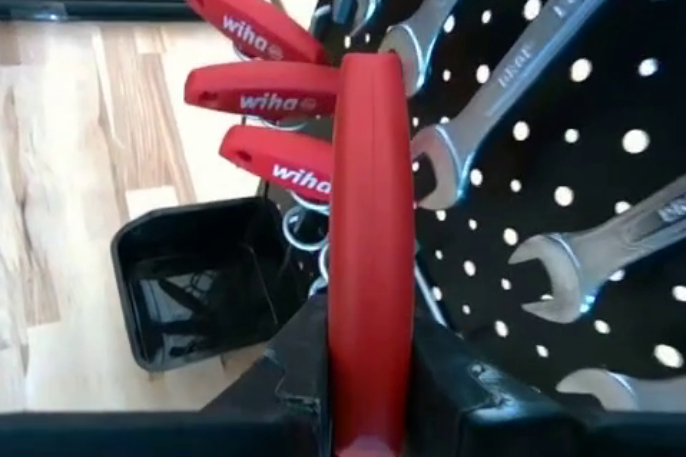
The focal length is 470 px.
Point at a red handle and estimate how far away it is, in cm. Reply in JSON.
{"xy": [269, 89], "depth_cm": 19.1}
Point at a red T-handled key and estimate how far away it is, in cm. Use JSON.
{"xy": [285, 156], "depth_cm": 17.7}
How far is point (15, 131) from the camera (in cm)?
42.0
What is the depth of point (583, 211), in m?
0.129
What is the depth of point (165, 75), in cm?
50.2
